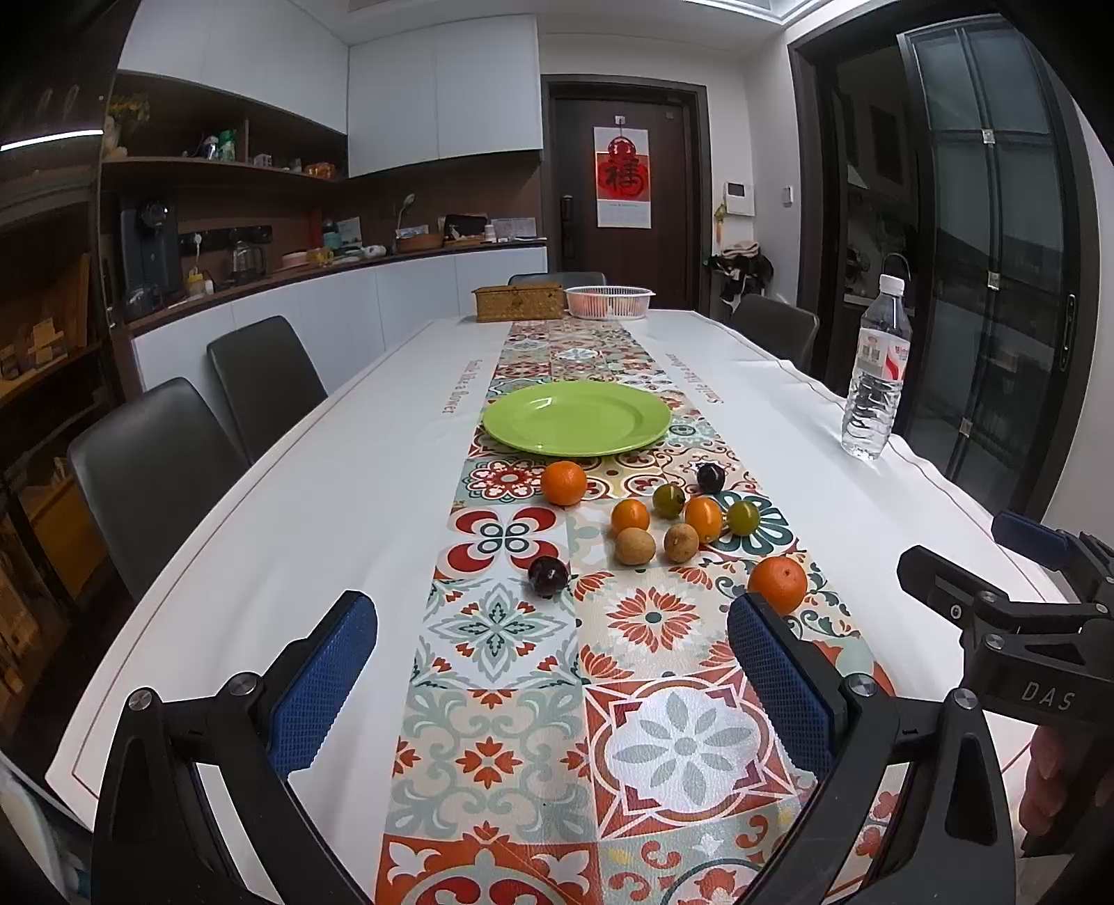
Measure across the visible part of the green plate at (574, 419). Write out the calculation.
Physical span ~ 21.6 cm
Opposite edges: (483, 419), (670, 419)
Span in the image = 670 - 483 = 187 px
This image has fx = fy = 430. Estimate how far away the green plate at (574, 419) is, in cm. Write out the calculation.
Depth = focal length * physical span / span in the image = 430 * 21.6 / 187 = 49.7 cm
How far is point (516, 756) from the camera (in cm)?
18.0
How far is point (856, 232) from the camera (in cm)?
194.9
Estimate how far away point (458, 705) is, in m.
0.206
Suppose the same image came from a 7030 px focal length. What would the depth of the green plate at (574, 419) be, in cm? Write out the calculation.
Depth = focal length * physical span / span in the image = 7030 * 21.6 / 187 = 812.0 cm
